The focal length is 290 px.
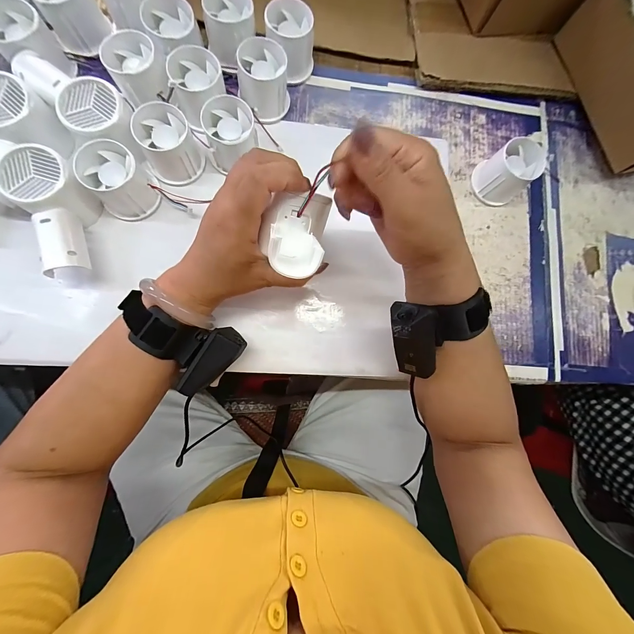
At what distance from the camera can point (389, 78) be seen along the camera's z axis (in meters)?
0.360

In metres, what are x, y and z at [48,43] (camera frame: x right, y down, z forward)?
(-0.266, -0.271, 0.285)

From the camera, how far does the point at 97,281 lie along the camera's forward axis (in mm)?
303

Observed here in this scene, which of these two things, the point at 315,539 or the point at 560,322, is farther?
the point at 560,322

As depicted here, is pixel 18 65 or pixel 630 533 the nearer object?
pixel 18 65

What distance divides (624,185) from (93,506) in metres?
0.709

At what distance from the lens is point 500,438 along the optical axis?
273 mm

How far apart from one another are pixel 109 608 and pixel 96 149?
0.355 metres

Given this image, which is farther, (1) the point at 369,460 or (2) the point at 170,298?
(1) the point at 369,460

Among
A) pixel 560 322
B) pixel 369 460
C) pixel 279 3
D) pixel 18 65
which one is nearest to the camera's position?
pixel 18 65

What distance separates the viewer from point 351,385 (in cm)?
46.1

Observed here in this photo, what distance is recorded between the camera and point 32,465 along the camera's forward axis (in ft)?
0.717

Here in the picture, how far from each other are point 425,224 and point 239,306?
197 mm

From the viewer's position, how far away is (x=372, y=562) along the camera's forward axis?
0.207m

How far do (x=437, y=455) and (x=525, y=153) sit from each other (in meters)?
0.350

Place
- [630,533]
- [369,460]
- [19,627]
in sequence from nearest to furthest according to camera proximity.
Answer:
[19,627] → [369,460] → [630,533]

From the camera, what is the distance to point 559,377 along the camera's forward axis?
13.47 inches

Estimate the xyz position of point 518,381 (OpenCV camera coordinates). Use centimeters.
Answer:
(23.9, 7.7, 34.0)

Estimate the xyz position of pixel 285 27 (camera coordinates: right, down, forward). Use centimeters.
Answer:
(-3.4, -31.7, 31.4)

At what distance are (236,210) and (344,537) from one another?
0.259 metres

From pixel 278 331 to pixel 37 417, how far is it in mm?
209

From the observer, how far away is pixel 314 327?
315mm

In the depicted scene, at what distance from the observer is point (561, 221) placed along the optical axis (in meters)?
0.363
